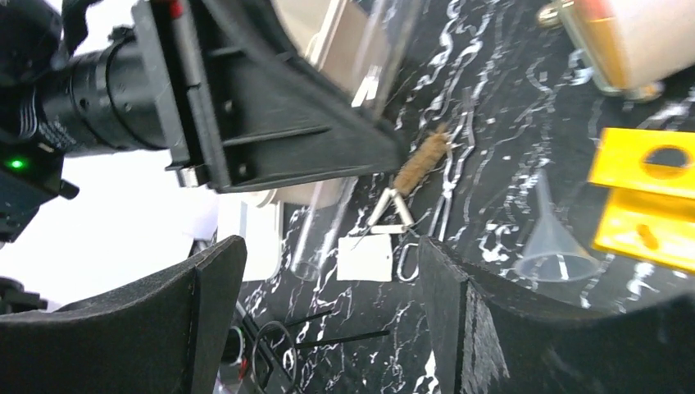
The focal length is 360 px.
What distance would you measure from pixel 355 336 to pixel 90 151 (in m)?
0.37

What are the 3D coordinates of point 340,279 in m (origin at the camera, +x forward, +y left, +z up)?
(0.502, 0.011, -0.111)

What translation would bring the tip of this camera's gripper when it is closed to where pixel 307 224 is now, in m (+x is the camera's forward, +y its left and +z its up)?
(0.420, 0.057, -0.020)

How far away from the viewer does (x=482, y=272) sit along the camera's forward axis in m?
0.10

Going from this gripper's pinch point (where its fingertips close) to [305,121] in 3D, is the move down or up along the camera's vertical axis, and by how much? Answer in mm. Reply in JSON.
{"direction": "up", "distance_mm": 53}

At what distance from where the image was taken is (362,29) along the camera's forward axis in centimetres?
43.3

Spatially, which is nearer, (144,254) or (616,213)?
(616,213)

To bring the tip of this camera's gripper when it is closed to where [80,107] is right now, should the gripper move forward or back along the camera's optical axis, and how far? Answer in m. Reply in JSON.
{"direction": "forward", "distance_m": 0.028}

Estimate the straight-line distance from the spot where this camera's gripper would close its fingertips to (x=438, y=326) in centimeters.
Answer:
5.5

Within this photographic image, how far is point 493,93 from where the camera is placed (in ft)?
1.30

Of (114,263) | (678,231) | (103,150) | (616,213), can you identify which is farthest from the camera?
(114,263)

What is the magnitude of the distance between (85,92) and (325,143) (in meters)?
0.12

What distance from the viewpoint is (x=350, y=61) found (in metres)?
0.44

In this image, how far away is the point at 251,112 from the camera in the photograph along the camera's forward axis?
165 millimetres

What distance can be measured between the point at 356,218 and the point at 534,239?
23.8 cm

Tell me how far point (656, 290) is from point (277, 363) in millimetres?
497

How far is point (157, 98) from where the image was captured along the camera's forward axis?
6.09 inches

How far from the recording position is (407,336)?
16.26 inches

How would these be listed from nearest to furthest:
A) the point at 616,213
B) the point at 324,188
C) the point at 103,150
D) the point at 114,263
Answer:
the point at 103,150
the point at 616,213
the point at 324,188
the point at 114,263

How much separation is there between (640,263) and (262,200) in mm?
367

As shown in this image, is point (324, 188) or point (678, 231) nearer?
point (678, 231)

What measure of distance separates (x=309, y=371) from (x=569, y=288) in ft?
1.20

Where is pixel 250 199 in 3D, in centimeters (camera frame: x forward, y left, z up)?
(44.0, 12.1, 0.1)

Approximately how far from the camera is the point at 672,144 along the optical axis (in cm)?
21.1

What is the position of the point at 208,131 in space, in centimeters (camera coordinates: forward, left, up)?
(15.8, 6.2, 3.1)

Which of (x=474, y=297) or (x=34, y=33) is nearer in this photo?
(x=474, y=297)

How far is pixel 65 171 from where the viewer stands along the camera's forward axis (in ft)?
2.11
